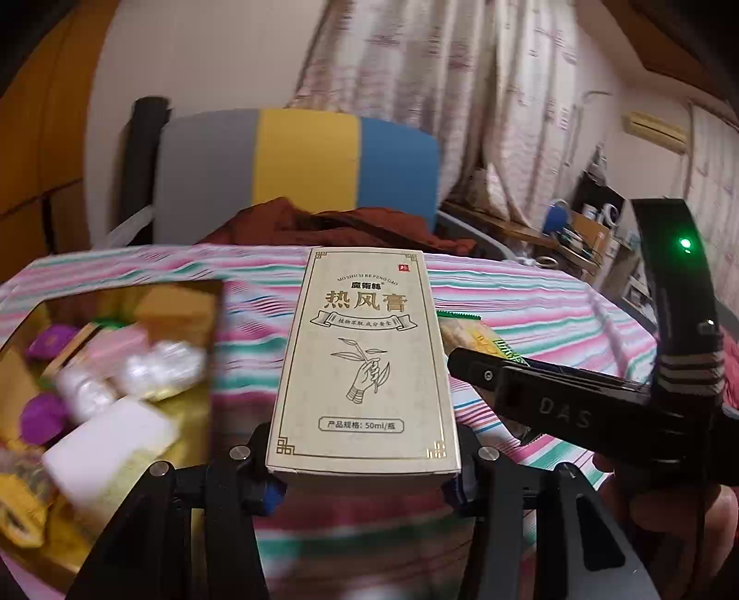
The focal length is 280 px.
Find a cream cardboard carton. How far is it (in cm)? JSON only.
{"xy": [363, 409], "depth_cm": 7.3}
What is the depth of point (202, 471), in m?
0.066
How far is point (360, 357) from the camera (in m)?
0.083
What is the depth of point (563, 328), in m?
0.400
